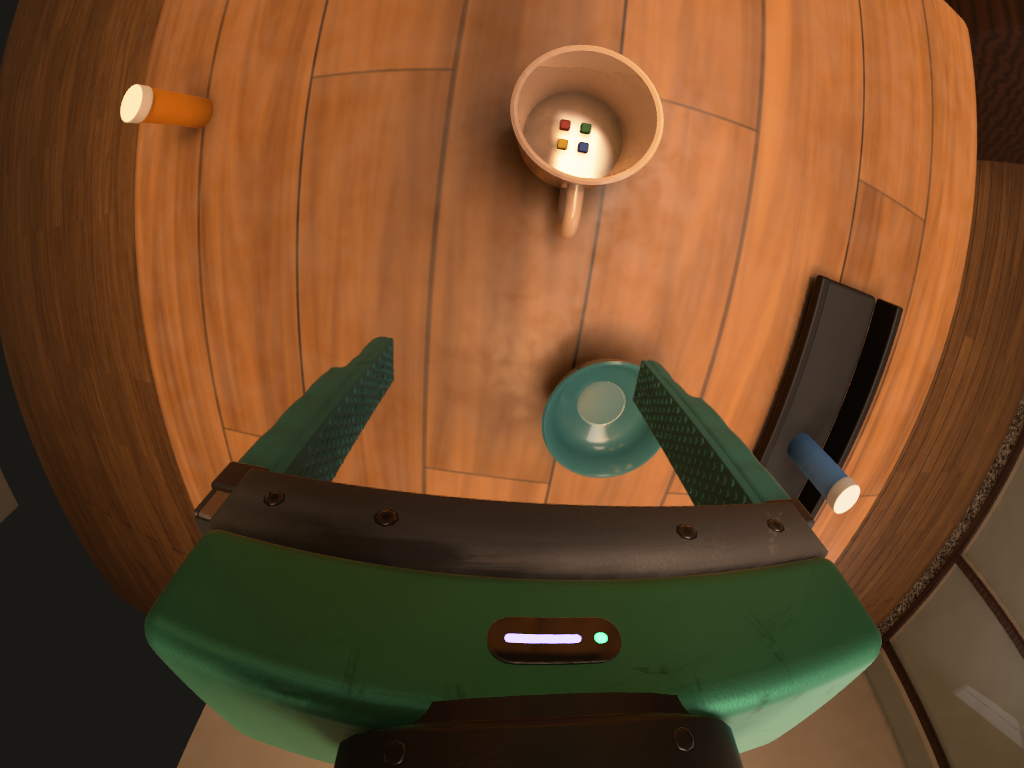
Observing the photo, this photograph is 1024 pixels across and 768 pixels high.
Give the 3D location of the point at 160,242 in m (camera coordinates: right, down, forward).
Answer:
(-0.389, -0.157, 0.310)

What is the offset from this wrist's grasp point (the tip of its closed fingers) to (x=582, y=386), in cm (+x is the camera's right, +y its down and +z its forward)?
(5.9, 1.0, 14.3)

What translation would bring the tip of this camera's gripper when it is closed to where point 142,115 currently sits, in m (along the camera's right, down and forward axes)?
(-0.306, -0.213, -0.030)

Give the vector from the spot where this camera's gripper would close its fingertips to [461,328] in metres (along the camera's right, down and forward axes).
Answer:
(-0.046, -0.040, 0.135)

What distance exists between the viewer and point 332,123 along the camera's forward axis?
10.66 inches

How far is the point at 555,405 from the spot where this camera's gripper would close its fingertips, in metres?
0.146

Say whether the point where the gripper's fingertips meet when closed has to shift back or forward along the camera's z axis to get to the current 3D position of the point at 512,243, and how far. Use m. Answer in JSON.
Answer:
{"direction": "forward", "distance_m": 0.104}

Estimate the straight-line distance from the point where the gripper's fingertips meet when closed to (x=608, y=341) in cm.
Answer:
15.9

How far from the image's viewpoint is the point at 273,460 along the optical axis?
0.312ft

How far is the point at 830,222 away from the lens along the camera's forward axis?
0.922 feet

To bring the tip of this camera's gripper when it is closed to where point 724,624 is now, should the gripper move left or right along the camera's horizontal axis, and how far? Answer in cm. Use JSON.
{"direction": "right", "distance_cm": 3.1}

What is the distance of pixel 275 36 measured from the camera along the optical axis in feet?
0.752

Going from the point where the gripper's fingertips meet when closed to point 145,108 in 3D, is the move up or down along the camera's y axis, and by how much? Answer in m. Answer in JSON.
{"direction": "up", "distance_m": 0.217}

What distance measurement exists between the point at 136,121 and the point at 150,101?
0.021m

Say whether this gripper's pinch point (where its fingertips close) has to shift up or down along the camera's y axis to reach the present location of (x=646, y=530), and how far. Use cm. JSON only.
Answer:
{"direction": "down", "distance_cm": 3.6}

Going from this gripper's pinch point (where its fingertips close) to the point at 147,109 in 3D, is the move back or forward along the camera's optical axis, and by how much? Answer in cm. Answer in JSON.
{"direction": "back", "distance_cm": 3.0}

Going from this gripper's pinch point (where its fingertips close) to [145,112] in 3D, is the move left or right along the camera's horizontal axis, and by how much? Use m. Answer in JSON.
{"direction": "left", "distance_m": 0.304}

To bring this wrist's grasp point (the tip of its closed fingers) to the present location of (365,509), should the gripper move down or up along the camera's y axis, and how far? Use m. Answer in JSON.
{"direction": "down", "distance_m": 0.031}
